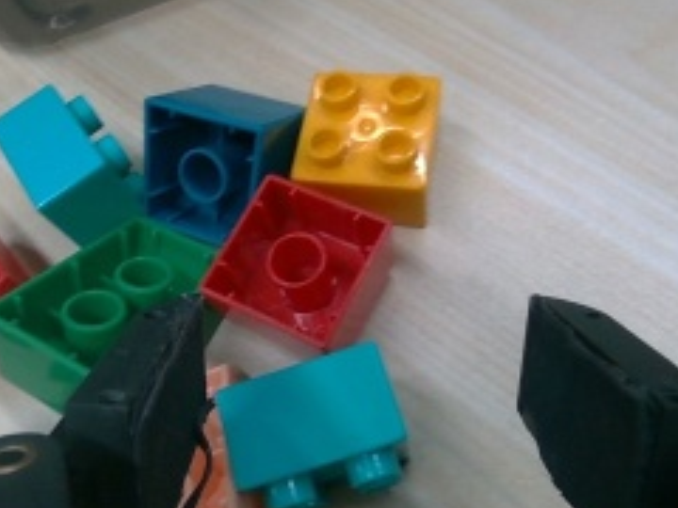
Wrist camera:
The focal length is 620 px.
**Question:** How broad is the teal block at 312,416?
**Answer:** Approximately 23 millimeters.

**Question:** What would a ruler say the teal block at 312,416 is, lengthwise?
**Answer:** It's 32 millimeters long.

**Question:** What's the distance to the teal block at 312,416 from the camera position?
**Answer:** I'd estimate 116 millimeters.

